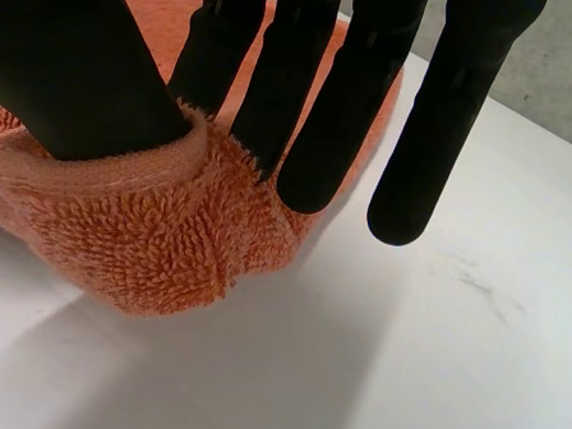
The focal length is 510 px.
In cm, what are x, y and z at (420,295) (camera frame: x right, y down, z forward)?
(6.1, 3.8, 23.7)

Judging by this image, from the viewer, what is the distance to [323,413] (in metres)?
0.16

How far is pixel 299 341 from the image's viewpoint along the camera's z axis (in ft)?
0.61

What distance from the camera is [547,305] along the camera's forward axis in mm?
275

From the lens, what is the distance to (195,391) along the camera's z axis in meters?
0.15

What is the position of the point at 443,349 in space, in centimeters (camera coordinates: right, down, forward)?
(6.5, 5.6, 21.4)

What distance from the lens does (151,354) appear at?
154 millimetres

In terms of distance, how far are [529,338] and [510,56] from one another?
422 millimetres

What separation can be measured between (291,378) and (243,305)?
0.03 meters

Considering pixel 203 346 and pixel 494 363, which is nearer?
pixel 203 346

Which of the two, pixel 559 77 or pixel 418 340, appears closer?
pixel 418 340

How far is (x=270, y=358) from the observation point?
172mm

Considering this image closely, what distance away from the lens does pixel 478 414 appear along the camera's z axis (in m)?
0.19

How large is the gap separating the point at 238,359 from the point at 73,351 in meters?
0.05

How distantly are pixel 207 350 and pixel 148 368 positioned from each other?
0.02 m

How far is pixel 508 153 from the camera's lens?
45.7 cm

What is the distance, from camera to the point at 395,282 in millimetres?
237

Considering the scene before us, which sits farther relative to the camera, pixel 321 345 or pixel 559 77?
pixel 559 77

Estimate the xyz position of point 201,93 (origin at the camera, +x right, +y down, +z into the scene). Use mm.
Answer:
(-23, -33, 136)

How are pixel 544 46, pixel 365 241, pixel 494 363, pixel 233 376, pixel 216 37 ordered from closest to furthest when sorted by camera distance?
1. pixel 216 37
2. pixel 233 376
3. pixel 494 363
4. pixel 365 241
5. pixel 544 46

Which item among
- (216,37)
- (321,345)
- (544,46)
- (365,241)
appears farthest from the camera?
(544,46)

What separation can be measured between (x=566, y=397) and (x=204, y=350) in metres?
0.16

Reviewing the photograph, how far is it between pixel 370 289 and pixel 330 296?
2.5cm
